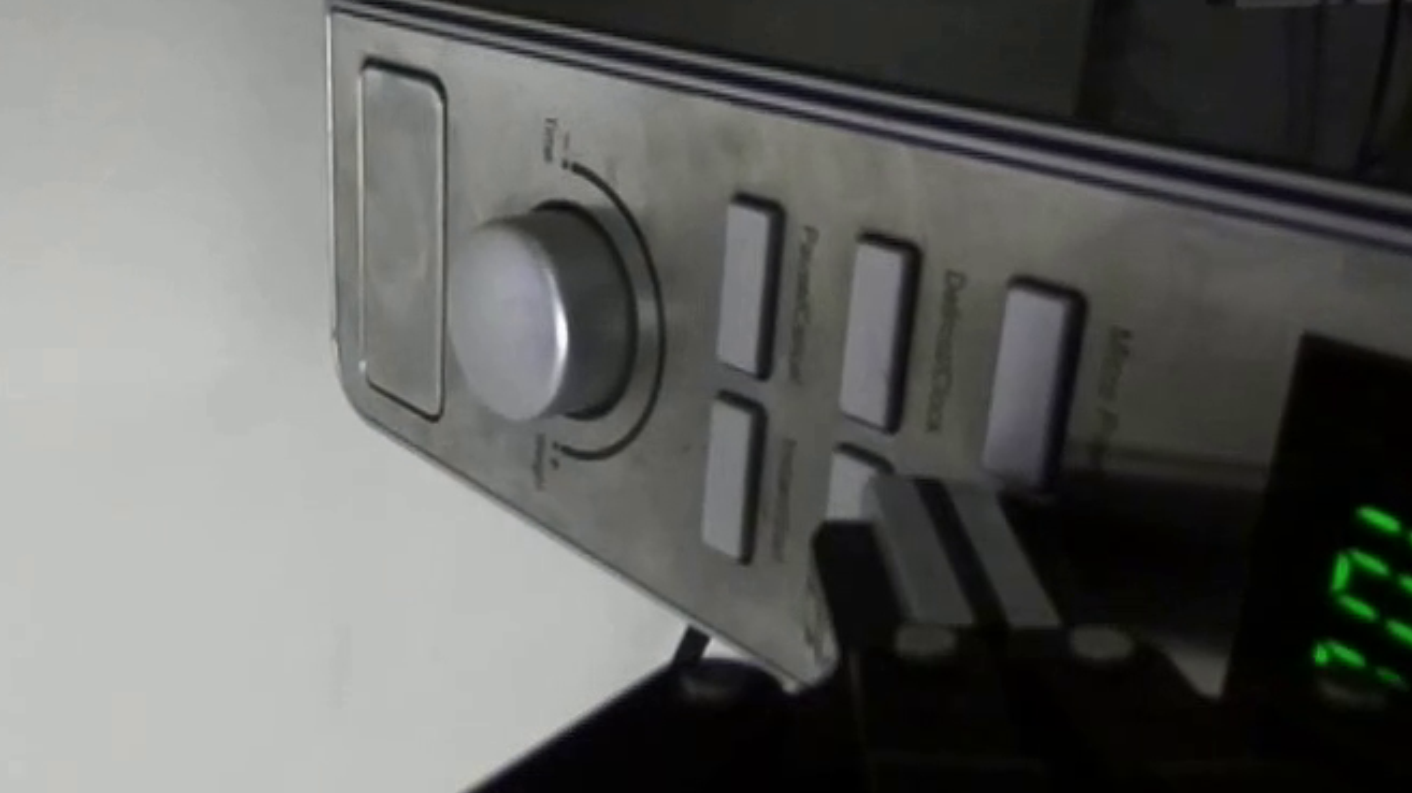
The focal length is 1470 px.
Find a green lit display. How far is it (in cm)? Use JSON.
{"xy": [1404, 561], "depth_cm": 13.3}
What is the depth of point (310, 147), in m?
0.283
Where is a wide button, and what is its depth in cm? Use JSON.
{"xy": [1034, 381], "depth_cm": 15.9}
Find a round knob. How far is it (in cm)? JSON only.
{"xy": [538, 314], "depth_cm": 20.9}
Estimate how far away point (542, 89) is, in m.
0.217
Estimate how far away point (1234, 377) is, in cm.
14.2
